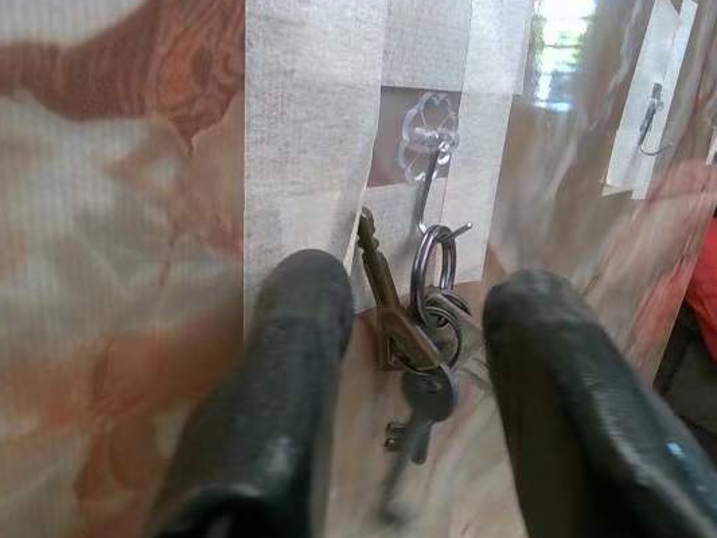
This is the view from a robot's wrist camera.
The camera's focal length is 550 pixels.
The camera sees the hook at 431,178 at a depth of 142 millimeters.
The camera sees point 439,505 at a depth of 226 millimeters.
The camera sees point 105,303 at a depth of 89 millimeters.
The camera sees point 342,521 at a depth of 164 millimeters.
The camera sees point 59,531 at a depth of 97 millimeters.
